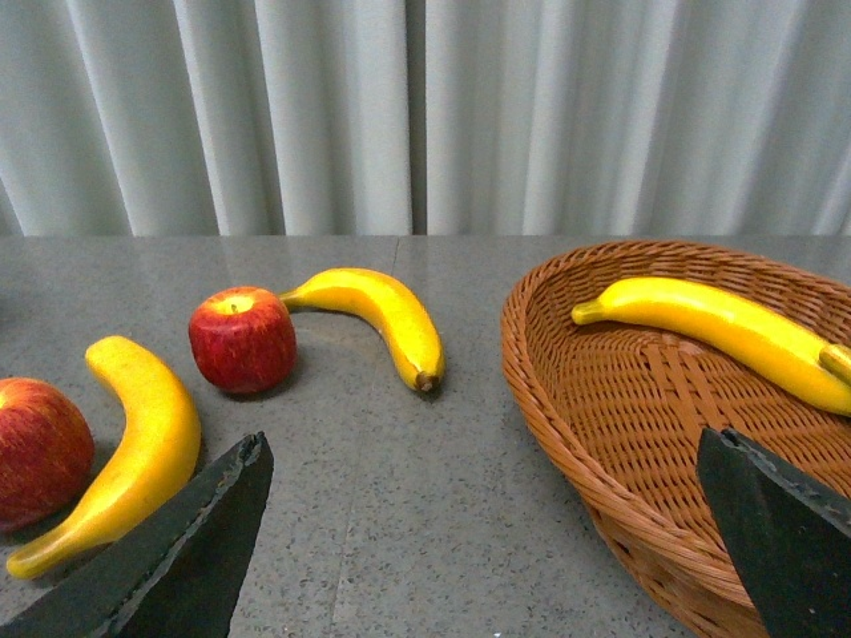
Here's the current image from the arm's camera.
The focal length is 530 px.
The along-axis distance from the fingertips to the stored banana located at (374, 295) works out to 0.303 m.
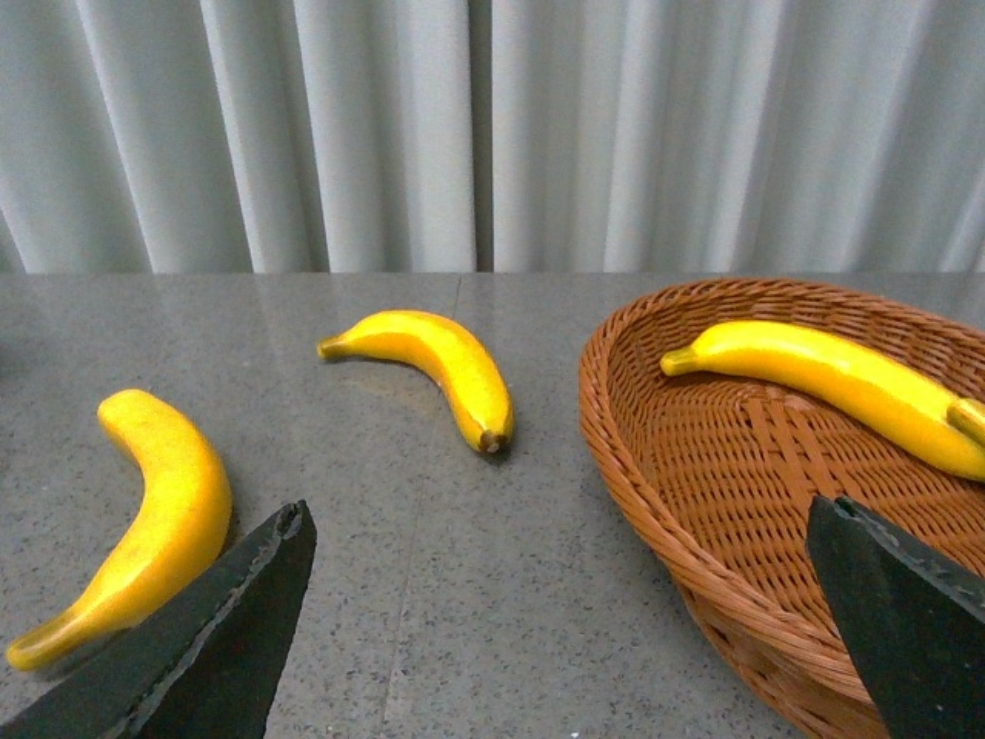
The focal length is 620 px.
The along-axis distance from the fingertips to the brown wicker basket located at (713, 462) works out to 0.195 m.
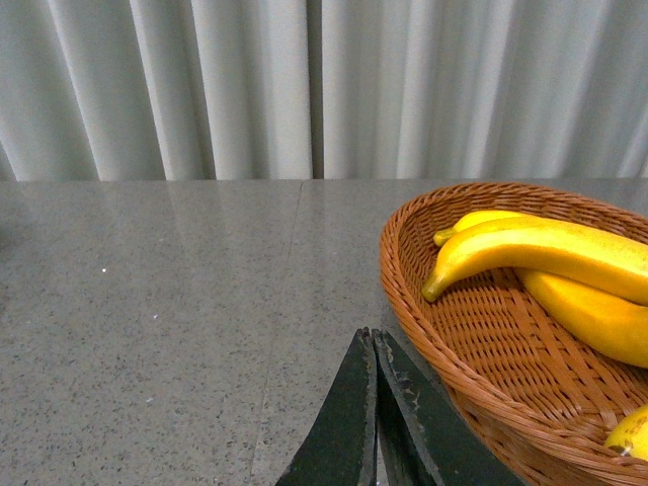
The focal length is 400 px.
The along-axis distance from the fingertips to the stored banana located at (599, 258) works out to 0.172 m.
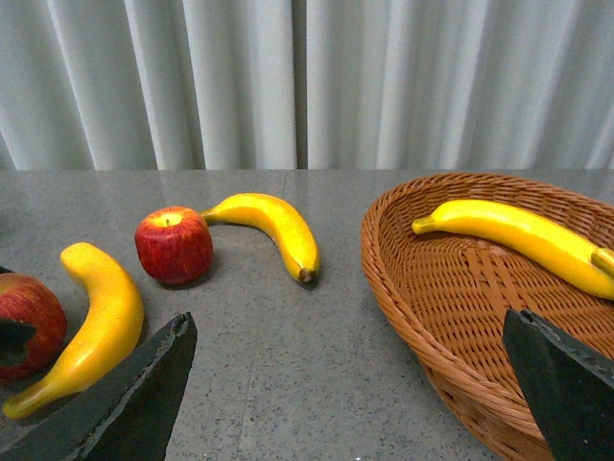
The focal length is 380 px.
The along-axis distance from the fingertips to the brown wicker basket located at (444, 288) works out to 0.195 m.
